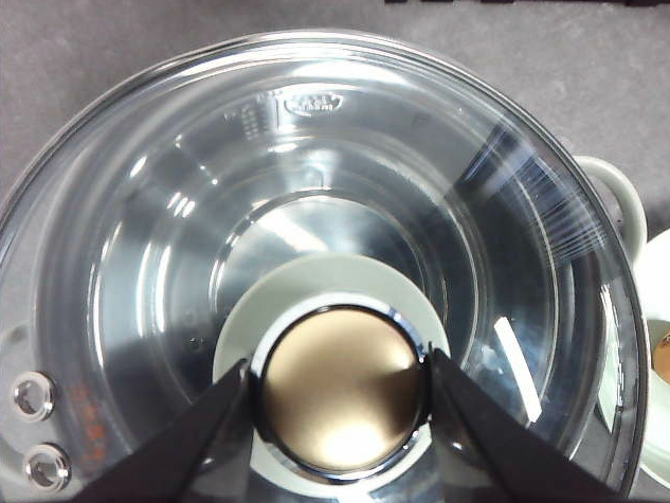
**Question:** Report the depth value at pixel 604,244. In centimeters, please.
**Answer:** 17.8

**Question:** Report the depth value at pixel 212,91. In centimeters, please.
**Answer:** 17.8

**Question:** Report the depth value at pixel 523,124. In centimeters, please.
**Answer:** 17.8

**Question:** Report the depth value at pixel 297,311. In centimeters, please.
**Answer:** 10.5

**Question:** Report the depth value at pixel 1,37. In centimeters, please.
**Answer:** 32.9

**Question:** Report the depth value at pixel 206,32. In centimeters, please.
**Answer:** 33.9

